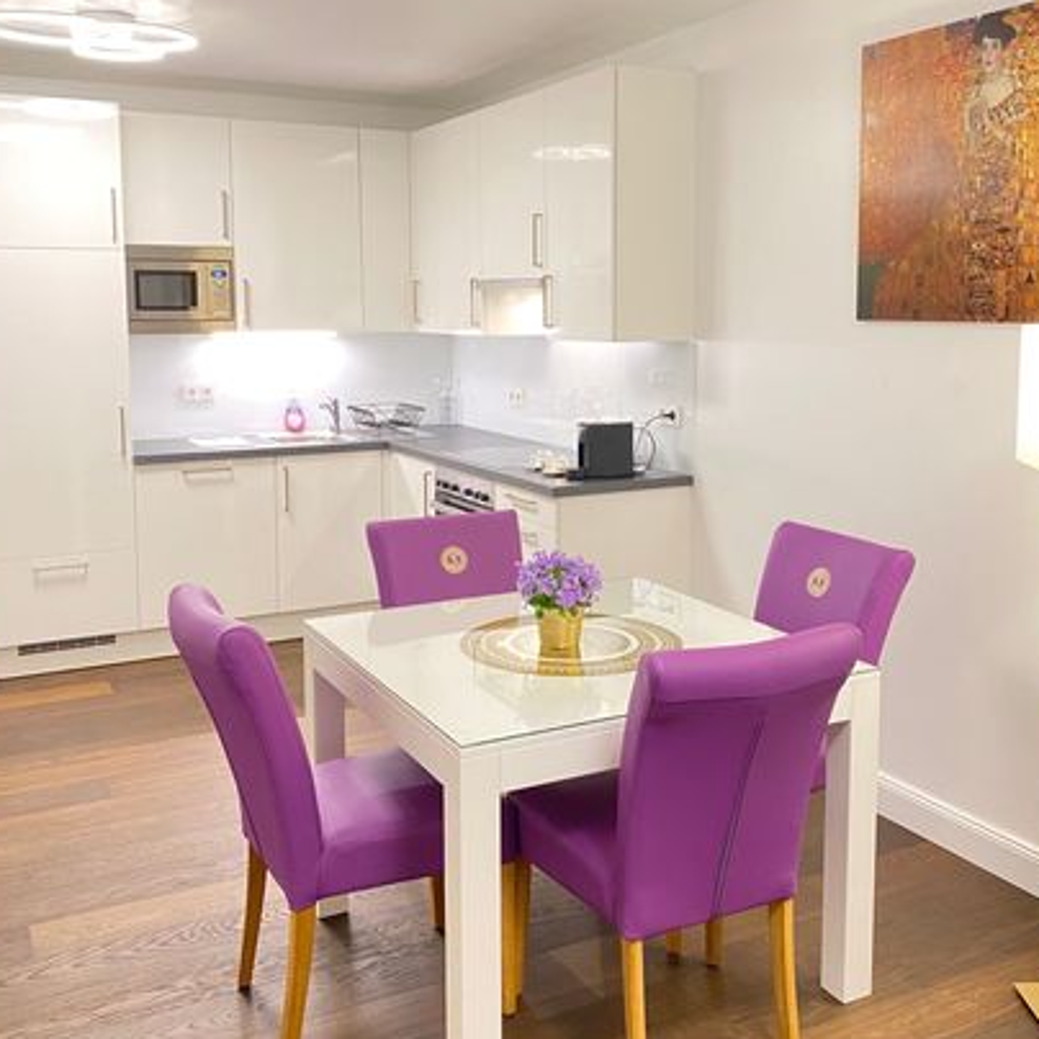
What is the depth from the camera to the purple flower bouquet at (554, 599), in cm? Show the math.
Edge pixels: (559, 551), (559, 662)
True span across the view ≈ 23.7 cm
Span in pixels = 662 - 551 = 111 px
Focal length ≈ 1220 px
Distance from the camera = focal length * true span / span in pixels = 1220 * 23.7 / 111 = 260.5 cm
